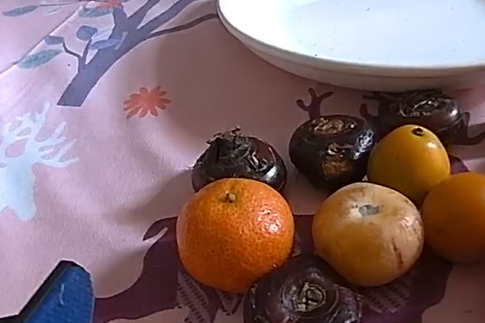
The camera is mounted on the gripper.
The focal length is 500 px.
Check whether the width of the orange @ (238,229) is under 9 centimetres.
Yep.
I need to know which of the orange @ (238,229) and the white plate is farther from the camera.
The white plate.
